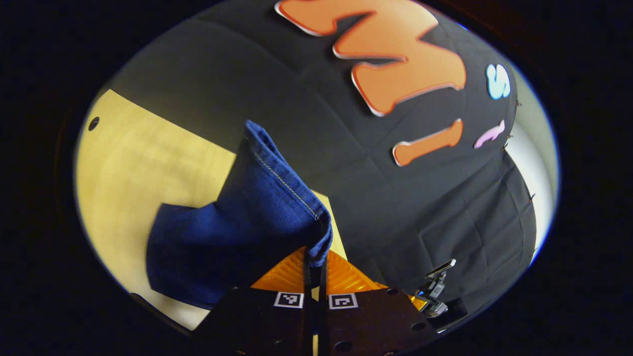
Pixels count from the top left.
Give the depth of the surface at (x=301, y=137) relative to the camera. In millimeters, please. Answer in a sentence.
Answer:
It's roughly 379 millimetres from the lens.
The surface at (x=397, y=84) and the surface at (x=448, y=157): how much farther off is the second one, in millimeters? Tell me briefly.
Answer:
Roughly 150 millimetres farther from the camera.
In this picture, how far from the camera is the surface at (x=372, y=164), in millimeters? Tell me briefly.
Answer:
Estimated at 468 millimetres.
